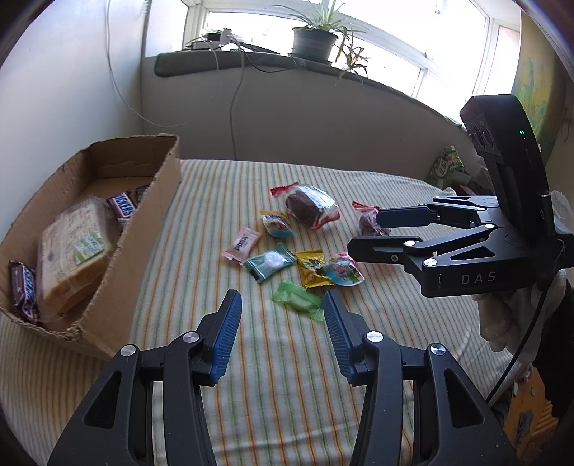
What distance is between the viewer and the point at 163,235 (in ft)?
0.660

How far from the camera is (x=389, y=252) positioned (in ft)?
0.418

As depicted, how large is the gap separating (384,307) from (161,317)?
0.195 metres

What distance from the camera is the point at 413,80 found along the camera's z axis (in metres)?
1.132

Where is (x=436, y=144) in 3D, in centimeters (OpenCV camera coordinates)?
(67.5, -40.7, 72.8)

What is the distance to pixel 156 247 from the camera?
190mm

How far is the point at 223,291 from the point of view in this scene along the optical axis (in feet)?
0.571

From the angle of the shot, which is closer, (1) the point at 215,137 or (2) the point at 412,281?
(2) the point at 412,281

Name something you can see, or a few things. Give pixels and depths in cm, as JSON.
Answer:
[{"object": "green candy", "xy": [297, 300], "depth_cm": 17.8}]

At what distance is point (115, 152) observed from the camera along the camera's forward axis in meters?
0.229

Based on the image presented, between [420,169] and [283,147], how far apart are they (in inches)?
25.14

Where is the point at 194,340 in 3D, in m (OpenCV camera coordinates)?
(-0.034, 0.039, 0.073)

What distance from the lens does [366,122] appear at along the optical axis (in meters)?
0.636

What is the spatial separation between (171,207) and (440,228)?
0.405m

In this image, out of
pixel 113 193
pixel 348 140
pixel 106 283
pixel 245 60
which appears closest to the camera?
pixel 106 283

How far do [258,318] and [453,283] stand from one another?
0.443 feet

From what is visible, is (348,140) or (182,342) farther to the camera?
(348,140)

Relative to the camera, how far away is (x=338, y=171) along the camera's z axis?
14.33 inches
